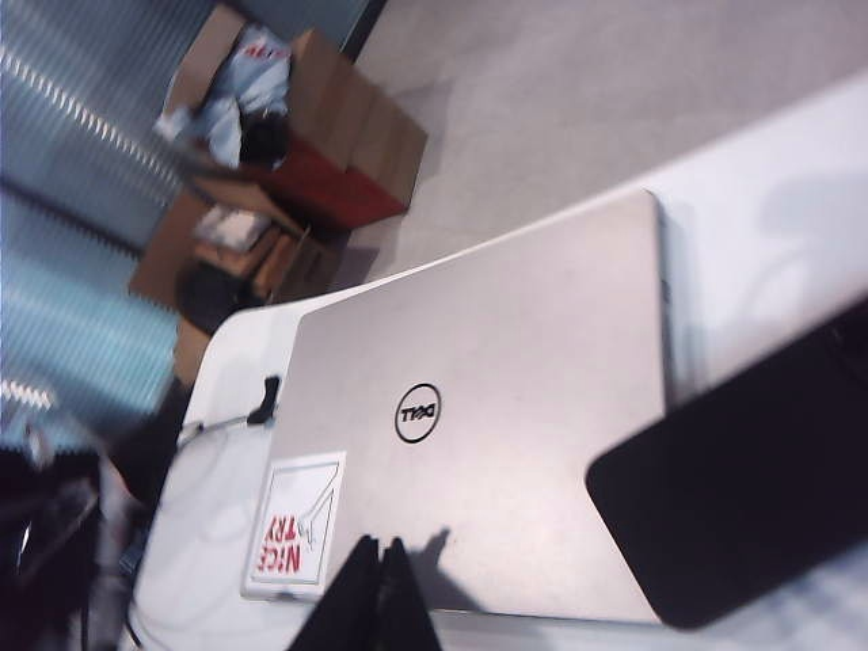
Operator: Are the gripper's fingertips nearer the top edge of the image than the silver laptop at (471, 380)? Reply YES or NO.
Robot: NO
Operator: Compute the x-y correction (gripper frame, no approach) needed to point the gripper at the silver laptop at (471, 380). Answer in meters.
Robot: Right 0.022 m and down 0.148 m
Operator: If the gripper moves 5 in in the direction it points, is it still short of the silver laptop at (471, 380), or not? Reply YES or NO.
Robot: YES
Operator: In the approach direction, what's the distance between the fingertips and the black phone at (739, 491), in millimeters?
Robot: 119 mm
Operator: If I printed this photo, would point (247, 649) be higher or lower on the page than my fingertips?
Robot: Lower
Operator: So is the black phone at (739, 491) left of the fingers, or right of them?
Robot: Right
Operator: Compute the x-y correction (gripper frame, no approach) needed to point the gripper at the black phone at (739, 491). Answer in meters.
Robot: Right 0.127 m and down 0.108 m
